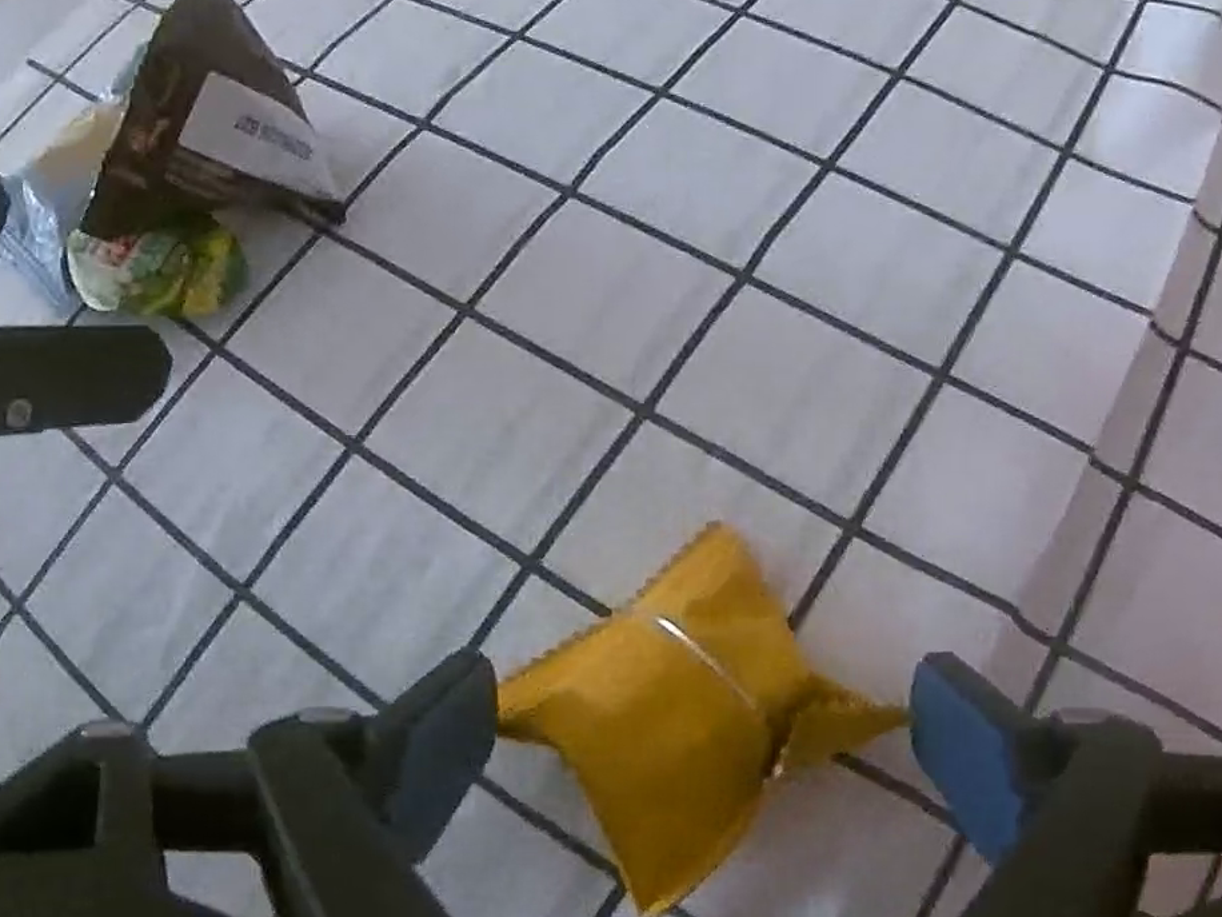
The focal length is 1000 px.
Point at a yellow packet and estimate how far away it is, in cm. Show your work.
Pixel: (691, 714)
Endpoints: (584, 796), (792, 630)
Span in the image = sqrt((792 - 584)^2 + (796 - 630)^2) = 266 px
Real span ≈ 4.3 cm
Depth = focal length * real span / span in the image = 1000 * 4.3 / 266 = 16.2 cm
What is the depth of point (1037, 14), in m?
0.249
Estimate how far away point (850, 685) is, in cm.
17.1
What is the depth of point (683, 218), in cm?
21.8
